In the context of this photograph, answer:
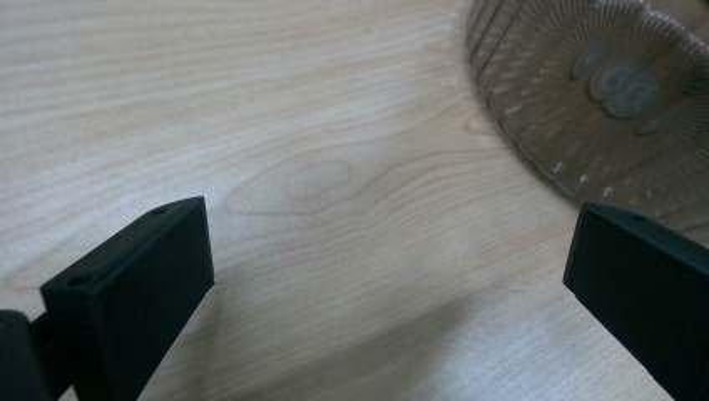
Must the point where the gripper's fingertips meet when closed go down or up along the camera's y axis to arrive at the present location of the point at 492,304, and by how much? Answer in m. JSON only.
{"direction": "down", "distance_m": 0.026}

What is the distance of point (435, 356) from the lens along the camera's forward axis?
107 millimetres

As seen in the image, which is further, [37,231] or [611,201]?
[611,201]

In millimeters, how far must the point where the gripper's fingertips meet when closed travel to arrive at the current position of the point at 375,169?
25

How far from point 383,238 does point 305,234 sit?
0.084 ft

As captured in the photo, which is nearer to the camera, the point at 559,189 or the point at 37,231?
the point at 37,231

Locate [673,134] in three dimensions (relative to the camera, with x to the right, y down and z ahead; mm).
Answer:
(92, -19, 104)

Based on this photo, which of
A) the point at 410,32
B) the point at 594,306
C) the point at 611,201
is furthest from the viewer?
the point at 410,32

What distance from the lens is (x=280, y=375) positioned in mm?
97

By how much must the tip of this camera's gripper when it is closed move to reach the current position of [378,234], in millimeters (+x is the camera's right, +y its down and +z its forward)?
(-2, 4, 6)

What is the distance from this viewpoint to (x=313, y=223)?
0.12m

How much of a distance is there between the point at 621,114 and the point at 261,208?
0.12 m

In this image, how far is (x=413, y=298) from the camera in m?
0.11

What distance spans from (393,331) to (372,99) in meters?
0.09

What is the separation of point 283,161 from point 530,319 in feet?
0.32

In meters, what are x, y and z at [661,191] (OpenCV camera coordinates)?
(0.096, -0.003, 0.113)

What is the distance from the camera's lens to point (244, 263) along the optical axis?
0.11 m

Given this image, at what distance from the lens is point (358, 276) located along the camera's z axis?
0.11 metres

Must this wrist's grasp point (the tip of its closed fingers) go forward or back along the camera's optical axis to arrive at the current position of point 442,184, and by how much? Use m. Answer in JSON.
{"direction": "forward", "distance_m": 0.019}

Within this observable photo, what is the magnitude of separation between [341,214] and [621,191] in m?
0.10

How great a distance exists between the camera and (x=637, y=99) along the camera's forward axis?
10.6 cm

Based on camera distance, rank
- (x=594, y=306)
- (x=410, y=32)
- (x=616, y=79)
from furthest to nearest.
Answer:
(x=410, y=32) → (x=616, y=79) → (x=594, y=306)

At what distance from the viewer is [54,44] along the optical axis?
127 mm

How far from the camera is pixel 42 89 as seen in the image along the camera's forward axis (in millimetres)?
119

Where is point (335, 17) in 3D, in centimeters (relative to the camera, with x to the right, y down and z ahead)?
(-0.9, -8.1, 16.0)

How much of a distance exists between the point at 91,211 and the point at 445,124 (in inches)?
4.93
